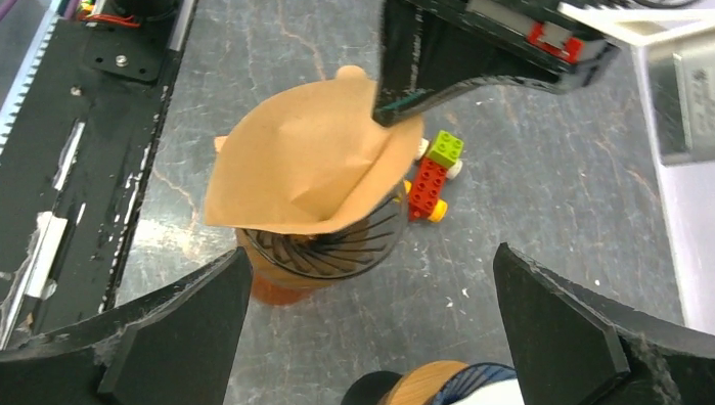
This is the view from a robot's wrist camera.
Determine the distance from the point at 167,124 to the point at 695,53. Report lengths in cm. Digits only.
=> 45.0
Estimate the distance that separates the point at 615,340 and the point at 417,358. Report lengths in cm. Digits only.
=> 41.2
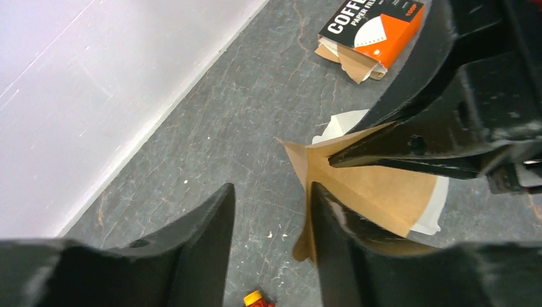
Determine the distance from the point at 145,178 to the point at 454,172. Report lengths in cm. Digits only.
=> 56.6
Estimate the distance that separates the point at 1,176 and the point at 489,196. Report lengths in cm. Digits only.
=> 77.7
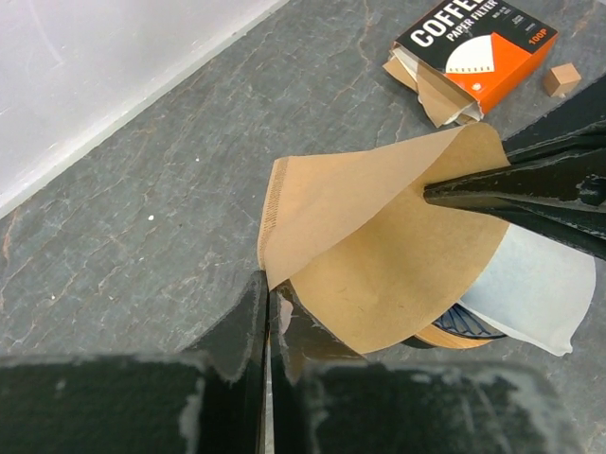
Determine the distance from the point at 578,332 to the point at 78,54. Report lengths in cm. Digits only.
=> 64.6
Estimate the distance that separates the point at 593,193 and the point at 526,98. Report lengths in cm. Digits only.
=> 48.0
